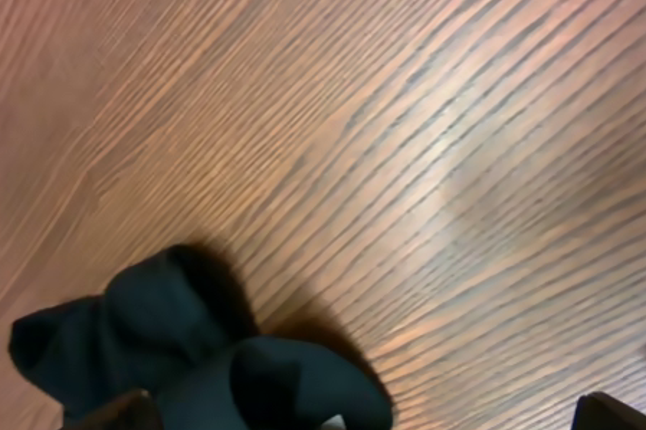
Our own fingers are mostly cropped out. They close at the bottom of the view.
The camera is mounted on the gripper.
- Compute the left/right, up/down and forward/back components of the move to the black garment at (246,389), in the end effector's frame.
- Left: 0.079m; down: 0.142m; forward: 0.167m
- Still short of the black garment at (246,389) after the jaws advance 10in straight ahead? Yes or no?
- No
